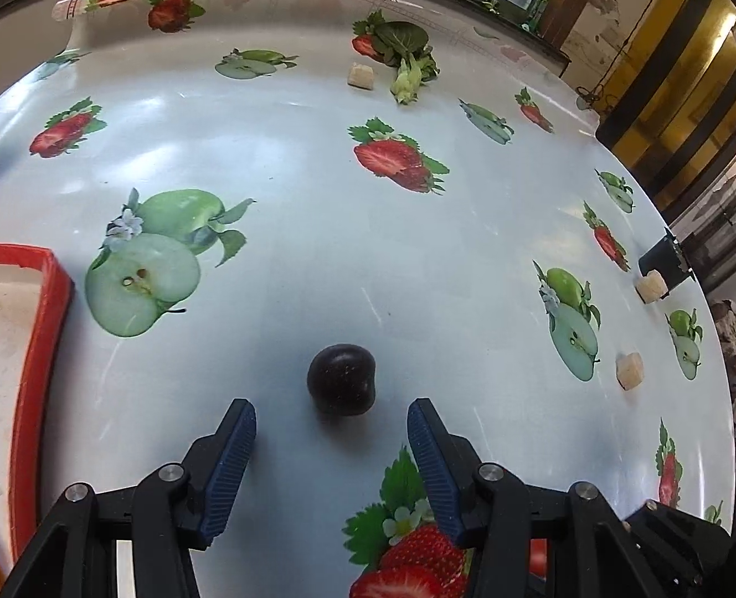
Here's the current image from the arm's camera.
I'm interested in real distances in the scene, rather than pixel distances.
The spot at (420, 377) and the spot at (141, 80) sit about 34.3 cm from each other.
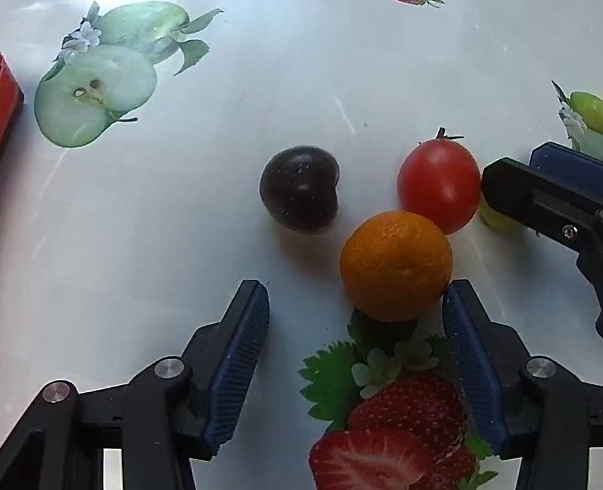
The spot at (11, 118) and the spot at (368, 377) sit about 17.4 cm from each other.
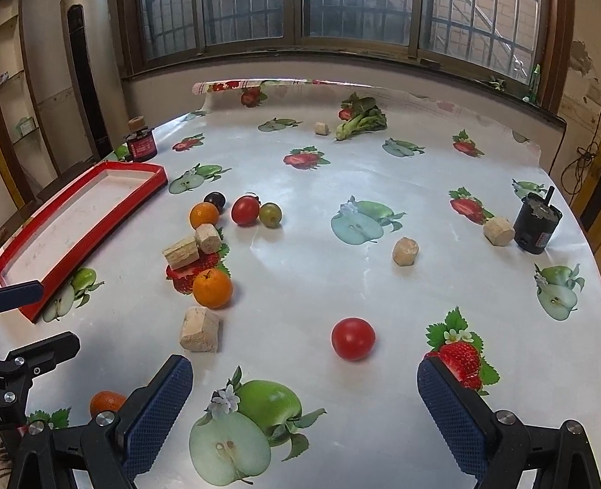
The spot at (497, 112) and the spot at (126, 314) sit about 145.2 cm from each other.
